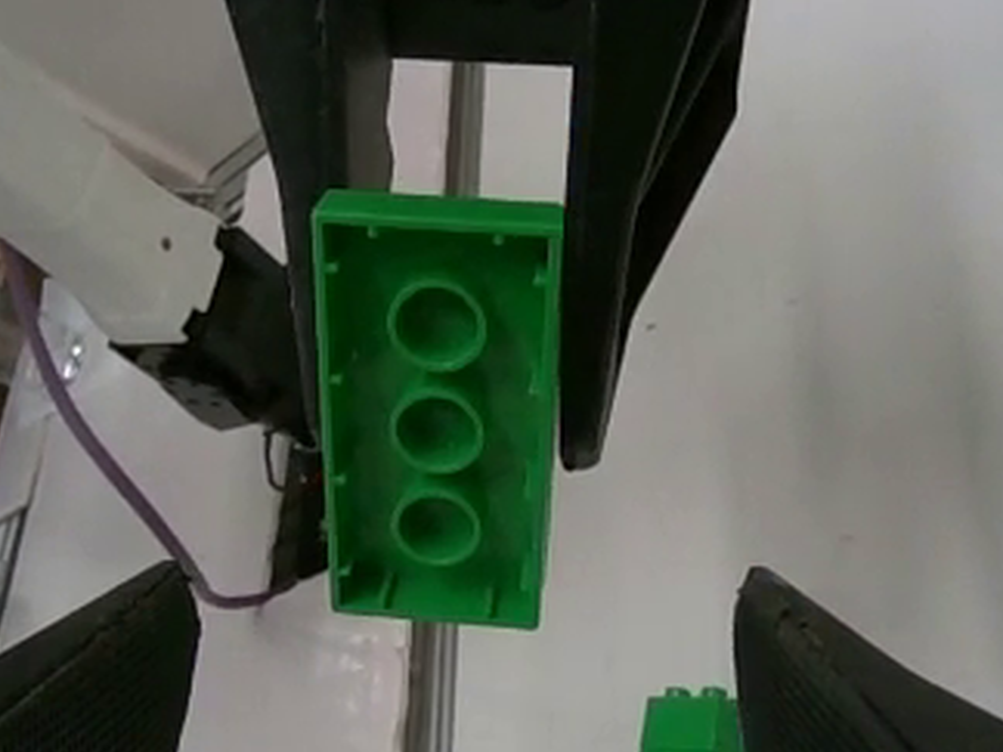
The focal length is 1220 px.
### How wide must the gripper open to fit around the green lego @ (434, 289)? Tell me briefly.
The span of the green lego @ (434, 289) from edge to edge is 3.2 centimetres.

